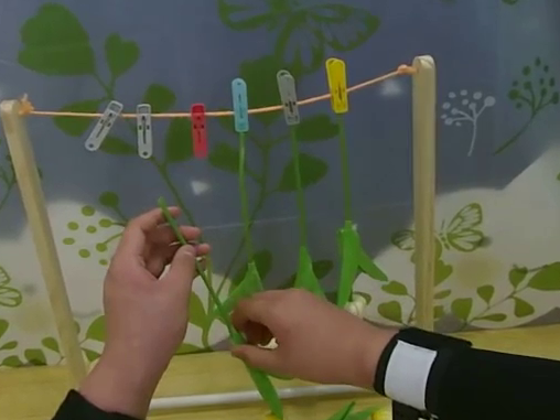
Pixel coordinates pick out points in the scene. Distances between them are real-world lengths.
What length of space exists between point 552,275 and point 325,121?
1.297 ft

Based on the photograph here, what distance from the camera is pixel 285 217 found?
709 mm

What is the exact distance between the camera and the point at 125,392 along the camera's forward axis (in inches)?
16.31

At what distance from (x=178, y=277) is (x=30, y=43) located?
327 mm

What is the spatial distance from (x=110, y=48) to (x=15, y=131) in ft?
0.501

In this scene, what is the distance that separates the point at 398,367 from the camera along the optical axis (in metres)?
0.439

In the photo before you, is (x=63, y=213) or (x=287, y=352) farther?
(x=63, y=213)

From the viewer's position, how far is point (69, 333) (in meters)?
0.617

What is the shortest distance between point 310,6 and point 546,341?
608 mm

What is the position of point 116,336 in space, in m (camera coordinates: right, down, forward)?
(-0.128, 0.110, 0.428)

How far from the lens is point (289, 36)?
0.584m

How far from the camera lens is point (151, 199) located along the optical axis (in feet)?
2.152

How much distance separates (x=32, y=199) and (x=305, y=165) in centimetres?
31.0

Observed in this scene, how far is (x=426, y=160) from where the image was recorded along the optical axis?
1.868 ft

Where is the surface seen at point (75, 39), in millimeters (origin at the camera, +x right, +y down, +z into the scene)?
(-215, -200, 556)

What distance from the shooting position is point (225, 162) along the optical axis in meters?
0.656

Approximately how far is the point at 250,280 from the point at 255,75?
247 millimetres

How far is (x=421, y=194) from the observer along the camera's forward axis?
1.942 ft

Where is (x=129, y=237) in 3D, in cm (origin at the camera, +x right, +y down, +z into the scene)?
(-12.9, 2.6, 46.6)
